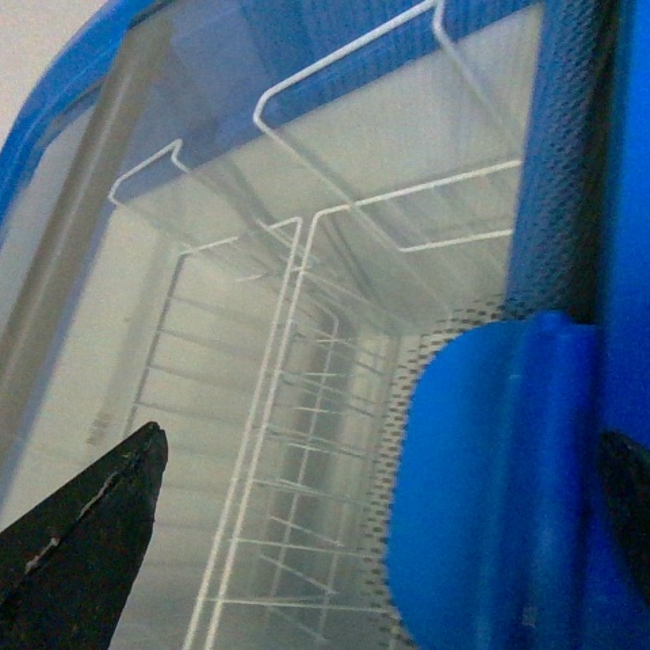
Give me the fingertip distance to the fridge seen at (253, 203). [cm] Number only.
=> 39.1
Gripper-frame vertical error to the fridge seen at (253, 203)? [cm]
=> down 6.6
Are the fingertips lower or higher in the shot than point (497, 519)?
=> higher
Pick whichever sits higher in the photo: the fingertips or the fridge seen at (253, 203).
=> the fridge seen at (253, 203)
